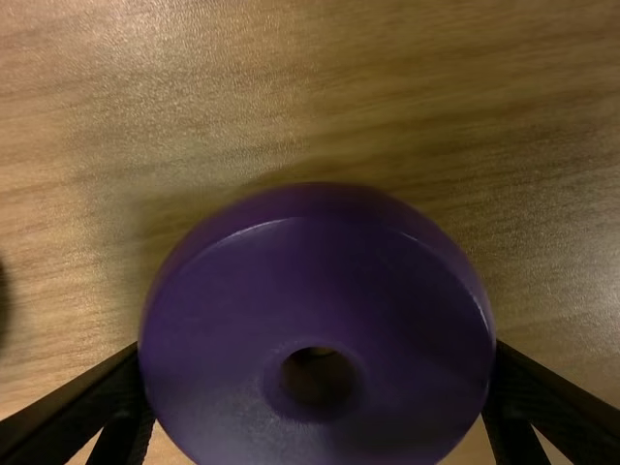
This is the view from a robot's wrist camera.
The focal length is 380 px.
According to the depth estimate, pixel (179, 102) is 7.7cm from the camera.
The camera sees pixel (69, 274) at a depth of 9.0cm.
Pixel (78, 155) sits 8.0cm from the camera.
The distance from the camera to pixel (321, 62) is 7.6cm.
